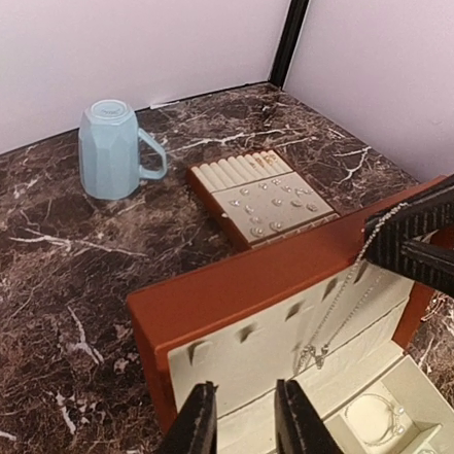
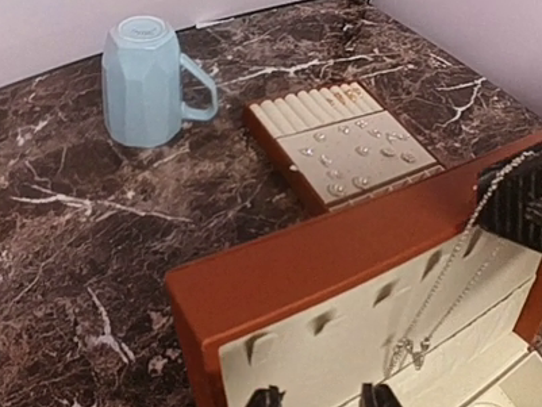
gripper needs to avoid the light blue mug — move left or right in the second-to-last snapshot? right
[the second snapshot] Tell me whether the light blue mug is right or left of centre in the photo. left
